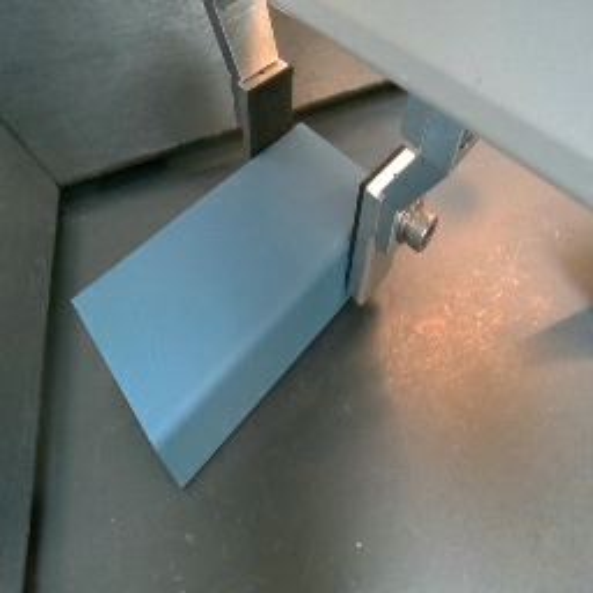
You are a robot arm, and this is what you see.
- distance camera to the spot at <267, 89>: 5.7 inches
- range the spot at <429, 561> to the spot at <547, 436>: 2.1 inches
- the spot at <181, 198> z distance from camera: 7.3 inches
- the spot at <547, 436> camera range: 4.6 inches
